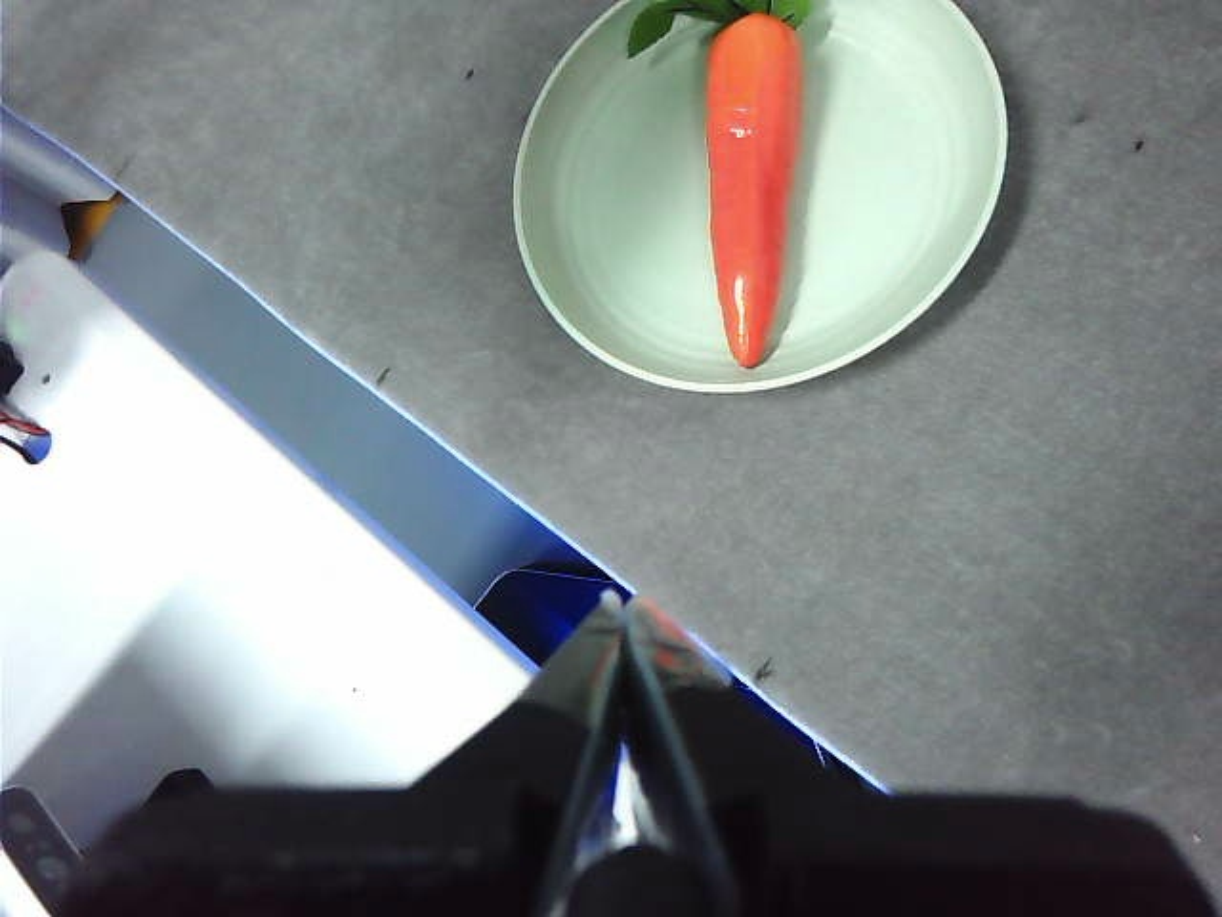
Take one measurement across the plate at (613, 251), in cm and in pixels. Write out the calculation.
Physical size ≈ 19.5 cm
Edges: (514, 196), (997, 196)
Size in pixels = 997 - 514 = 483 px
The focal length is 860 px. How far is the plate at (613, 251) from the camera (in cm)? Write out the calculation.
Distance = focal length · physical size / size in pixels = 860 · 19.5 / 483 = 34.7 cm
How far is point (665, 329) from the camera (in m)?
0.362
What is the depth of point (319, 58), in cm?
45.5
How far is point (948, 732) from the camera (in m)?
0.305
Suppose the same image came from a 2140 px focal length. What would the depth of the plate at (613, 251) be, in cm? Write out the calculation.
Distance = focal length · physical size / size in pixels = 2140 · 19.5 / 483 = 86.4 cm
